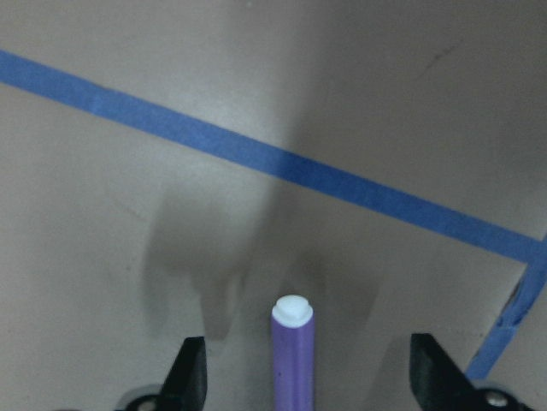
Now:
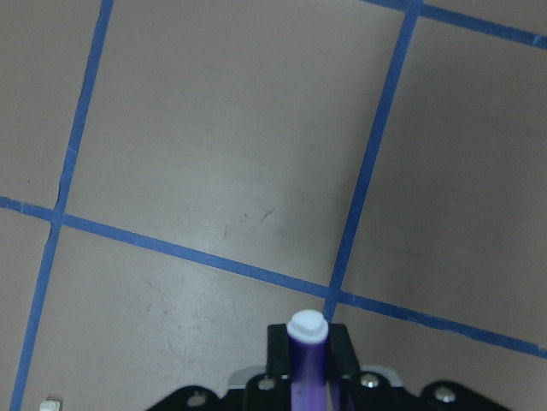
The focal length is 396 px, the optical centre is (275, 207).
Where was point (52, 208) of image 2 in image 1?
out of view
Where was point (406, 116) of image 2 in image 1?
out of view
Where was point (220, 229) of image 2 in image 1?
[316, 86]
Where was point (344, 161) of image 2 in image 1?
out of view
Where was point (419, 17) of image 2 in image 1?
out of view
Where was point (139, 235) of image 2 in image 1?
[102, 87]
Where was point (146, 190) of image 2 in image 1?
out of view
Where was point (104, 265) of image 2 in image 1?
[16, 161]
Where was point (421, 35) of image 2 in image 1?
out of view
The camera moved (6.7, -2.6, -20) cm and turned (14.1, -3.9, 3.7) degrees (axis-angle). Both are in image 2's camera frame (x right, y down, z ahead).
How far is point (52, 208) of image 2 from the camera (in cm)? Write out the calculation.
Match in image 1: out of view, so can't triangulate
Depth ≈ 34.0 cm
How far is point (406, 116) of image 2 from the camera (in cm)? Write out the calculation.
Match in image 1: out of view, so can't triangulate
Depth ≈ 32.2 cm
